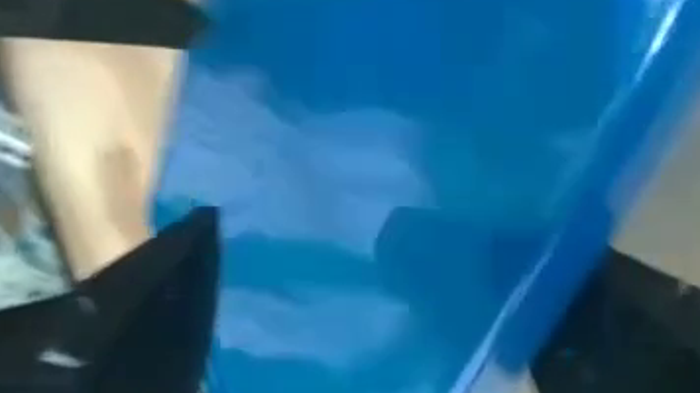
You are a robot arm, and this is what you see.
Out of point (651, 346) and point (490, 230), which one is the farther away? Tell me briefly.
Probably point (490, 230).

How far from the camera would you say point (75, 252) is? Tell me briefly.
Close to 297 mm.

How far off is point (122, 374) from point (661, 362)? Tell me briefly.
Best guess: 55 mm.

